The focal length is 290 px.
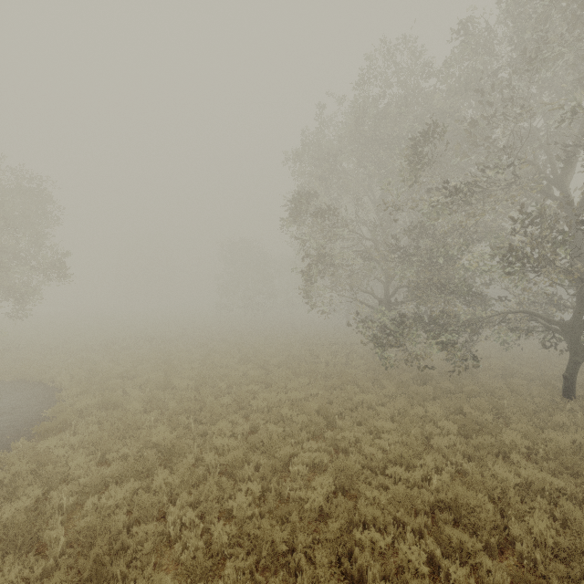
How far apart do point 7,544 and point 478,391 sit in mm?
15585

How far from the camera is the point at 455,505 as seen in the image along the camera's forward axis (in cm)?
591

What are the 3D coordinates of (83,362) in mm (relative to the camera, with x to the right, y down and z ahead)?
(-11269, 3822, 15781)

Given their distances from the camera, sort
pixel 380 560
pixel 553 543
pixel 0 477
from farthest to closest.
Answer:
pixel 0 477 → pixel 553 543 → pixel 380 560

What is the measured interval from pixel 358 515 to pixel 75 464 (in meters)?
6.56

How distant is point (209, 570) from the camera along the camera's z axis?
4539 mm

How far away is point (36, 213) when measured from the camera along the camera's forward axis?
1867 cm

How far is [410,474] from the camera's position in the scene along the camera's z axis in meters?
6.86

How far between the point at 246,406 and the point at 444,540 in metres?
7.46

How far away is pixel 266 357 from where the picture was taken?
18453 mm

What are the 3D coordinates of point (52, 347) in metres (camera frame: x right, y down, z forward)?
(-16.00, 3.69, 19.50)

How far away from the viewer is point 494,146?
1232cm

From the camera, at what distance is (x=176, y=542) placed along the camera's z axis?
17.2ft

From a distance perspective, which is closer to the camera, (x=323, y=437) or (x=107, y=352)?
(x=323, y=437)

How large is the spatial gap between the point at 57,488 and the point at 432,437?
9.87 m

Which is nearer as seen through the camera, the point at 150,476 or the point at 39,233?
the point at 150,476

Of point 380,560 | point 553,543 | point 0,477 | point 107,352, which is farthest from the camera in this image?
point 107,352

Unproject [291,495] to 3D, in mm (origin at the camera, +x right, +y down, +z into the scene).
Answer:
(-10, 4409, 6312)

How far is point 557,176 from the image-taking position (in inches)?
462

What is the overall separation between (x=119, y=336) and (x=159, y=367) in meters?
13.3

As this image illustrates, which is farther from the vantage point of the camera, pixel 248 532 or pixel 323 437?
pixel 323 437
